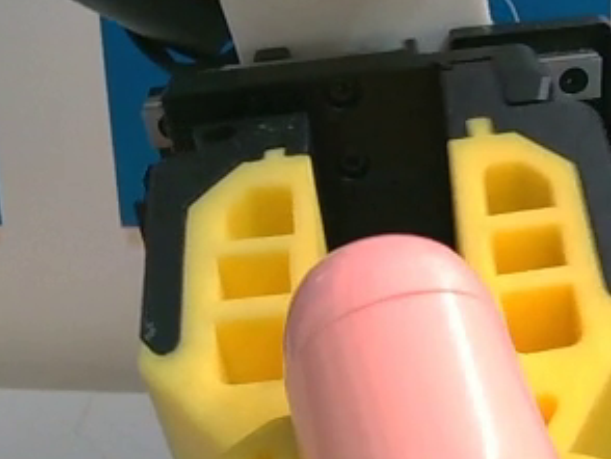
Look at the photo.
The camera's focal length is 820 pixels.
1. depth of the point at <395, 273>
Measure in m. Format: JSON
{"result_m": 0.072}
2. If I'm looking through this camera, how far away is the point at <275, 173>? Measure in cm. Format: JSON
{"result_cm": 13.7}
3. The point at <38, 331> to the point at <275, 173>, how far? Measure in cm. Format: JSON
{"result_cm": 70.8}
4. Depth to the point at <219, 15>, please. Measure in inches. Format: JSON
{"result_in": 8.6}
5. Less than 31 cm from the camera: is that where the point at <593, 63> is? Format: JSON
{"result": true}
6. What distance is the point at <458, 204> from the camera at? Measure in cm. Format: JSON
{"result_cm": 12.6}
